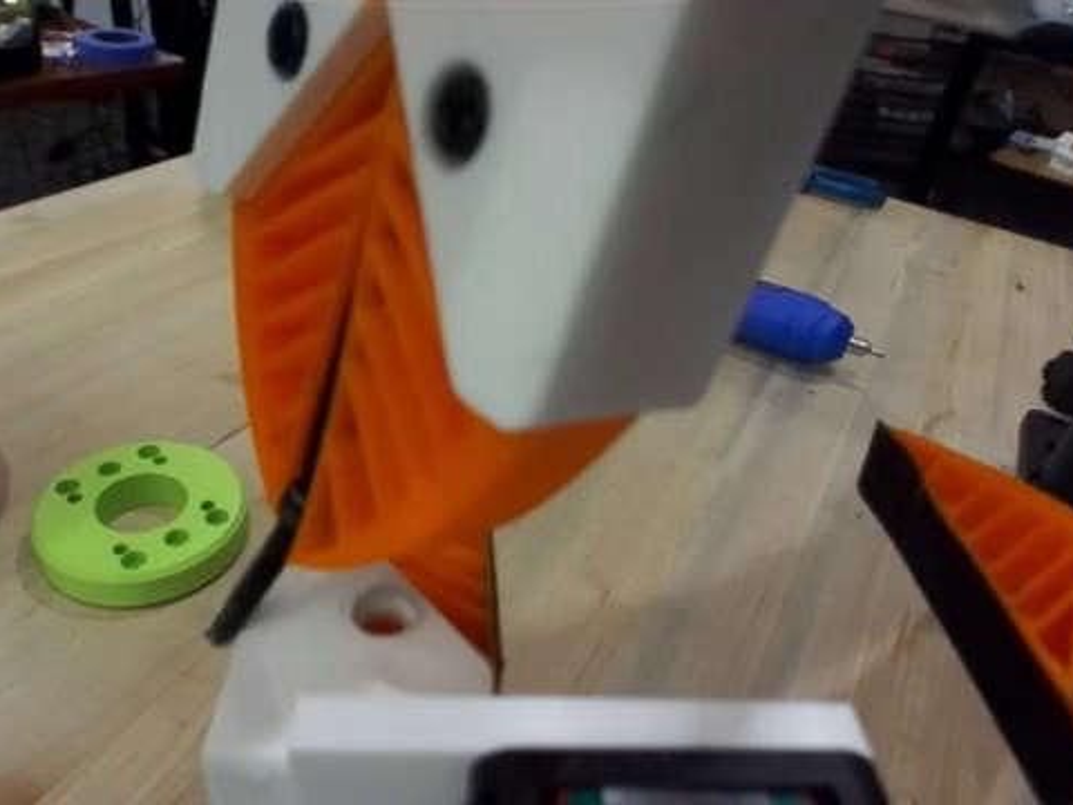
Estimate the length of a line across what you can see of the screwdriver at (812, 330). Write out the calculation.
True size ≈ 4.4 cm
Edge pixels: (802, 363), (823, 299)
Apparent size = √((823 − 802)² + (363 − 299)²) = 67 px
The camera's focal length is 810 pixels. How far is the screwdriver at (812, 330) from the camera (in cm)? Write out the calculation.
Depth = focal length × true size / apparent size = 810 × 4.4 / 67 = 53.2 cm
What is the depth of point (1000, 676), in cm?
11.6
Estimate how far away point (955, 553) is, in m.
0.124
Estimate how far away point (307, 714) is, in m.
0.092
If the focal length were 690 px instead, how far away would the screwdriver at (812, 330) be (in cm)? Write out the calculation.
Depth = focal length × true size / apparent size = 690 × 4.4 / 67 = 45.3 cm
